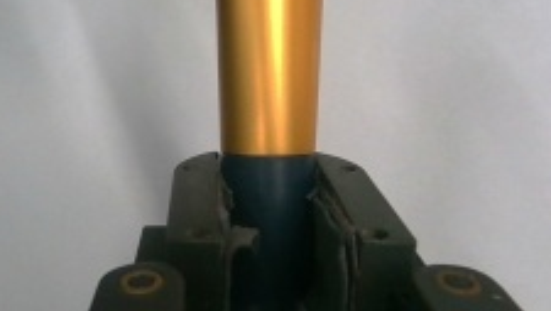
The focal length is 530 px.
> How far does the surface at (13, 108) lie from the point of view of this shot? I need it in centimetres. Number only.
18.2
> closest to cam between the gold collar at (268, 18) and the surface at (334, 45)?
gold collar at (268, 18)
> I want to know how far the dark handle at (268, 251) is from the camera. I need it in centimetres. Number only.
9.2
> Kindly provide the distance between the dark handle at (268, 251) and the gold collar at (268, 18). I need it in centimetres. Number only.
3.9
